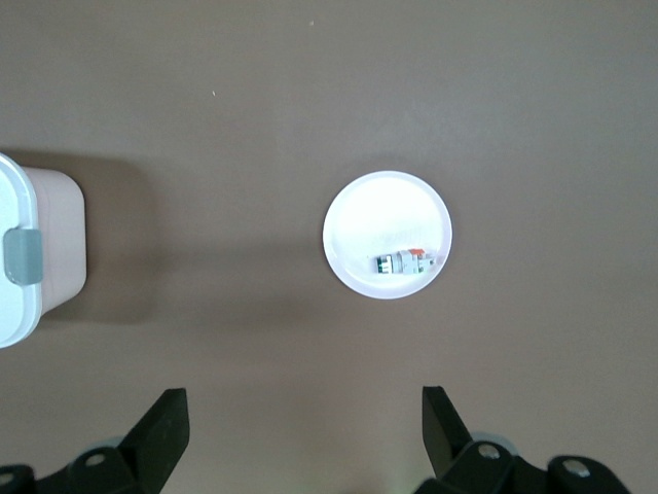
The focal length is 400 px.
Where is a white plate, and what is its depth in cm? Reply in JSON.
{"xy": [387, 213], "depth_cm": 58.3}
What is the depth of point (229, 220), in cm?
59.4
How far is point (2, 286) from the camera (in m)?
0.459
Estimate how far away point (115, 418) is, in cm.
65.3
